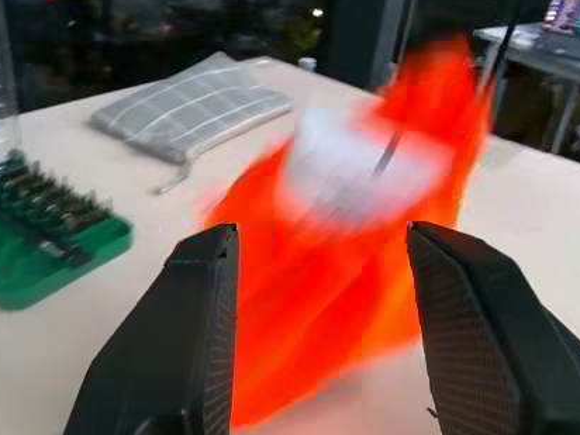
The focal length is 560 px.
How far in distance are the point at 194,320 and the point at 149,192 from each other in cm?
41.1

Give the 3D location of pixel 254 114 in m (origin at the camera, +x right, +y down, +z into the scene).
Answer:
(-0.039, -0.114, 0.610)

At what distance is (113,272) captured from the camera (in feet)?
1.19

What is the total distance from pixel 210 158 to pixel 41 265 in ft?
0.75

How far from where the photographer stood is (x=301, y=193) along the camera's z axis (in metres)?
0.18

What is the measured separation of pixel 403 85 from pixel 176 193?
305 mm

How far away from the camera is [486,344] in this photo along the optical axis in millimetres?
69

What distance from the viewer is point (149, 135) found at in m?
0.54

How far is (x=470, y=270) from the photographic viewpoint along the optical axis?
0.08 m

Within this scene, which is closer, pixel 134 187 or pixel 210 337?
pixel 210 337

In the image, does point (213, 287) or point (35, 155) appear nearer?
point (213, 287)

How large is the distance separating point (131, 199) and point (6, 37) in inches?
6.03

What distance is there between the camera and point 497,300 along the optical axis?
0.236ft

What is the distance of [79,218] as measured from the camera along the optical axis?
0.39m

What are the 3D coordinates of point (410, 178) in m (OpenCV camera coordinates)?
(0.040, -0.013, 0.185)

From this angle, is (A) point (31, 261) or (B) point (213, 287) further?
(A) point (31, 261)

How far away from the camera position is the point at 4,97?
42.1 cm
